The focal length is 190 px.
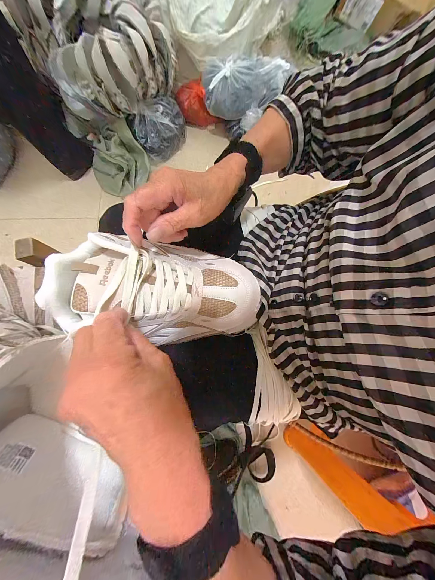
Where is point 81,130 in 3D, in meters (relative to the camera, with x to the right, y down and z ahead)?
(-0.610, -0.716, 0.863)

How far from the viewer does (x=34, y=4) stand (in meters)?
0.64

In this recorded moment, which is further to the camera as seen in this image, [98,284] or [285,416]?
[285,416]

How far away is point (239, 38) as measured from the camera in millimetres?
762

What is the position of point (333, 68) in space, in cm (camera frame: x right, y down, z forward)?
(13.5, -26.0, 22.5)

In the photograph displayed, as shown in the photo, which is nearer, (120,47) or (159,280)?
(159,280)

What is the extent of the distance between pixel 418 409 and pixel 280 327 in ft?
0.49

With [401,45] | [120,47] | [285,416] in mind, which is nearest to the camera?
[401,45]

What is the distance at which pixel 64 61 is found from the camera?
61.2 cm

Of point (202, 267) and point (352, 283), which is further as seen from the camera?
point (202, 267)

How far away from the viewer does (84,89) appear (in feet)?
2.27

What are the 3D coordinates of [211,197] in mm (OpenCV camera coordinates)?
(-7, -98, 204)

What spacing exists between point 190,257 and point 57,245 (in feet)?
2.78

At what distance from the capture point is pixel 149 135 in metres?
0.78

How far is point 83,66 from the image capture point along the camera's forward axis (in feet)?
2.03

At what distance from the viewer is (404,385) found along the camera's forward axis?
0.14 m

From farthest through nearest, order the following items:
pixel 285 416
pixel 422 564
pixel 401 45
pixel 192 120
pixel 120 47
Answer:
pixel 192 120, pixel 120 47, pixel 285 416, pixel 401 45, pixel 422 564

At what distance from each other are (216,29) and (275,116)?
895 millimetres

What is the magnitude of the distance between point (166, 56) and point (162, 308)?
100.2 cm

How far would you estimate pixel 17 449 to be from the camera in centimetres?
16.5

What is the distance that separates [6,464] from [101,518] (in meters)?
0.09

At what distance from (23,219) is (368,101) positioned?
3.774 feet

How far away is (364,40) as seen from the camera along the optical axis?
90.9cm
